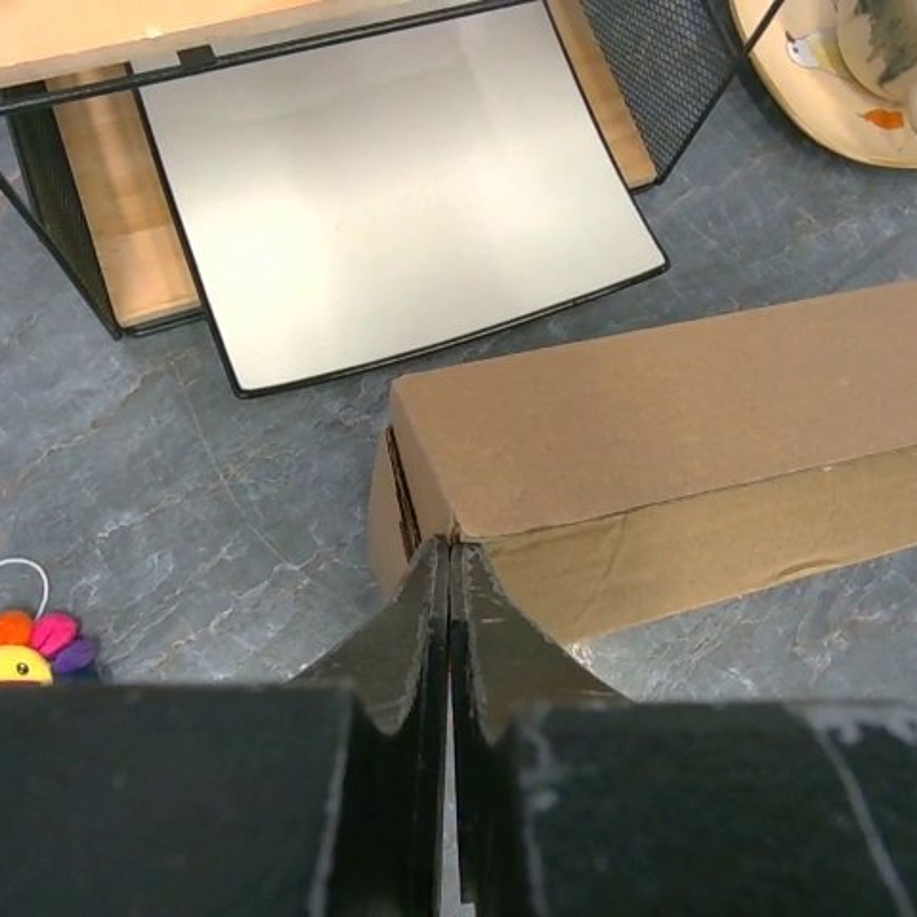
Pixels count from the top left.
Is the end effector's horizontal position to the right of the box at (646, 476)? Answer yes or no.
No.
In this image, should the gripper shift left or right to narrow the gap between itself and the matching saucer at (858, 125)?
Right.
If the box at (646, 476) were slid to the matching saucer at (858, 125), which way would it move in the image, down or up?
Up.
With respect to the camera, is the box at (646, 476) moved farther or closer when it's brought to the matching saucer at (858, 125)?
Farther.
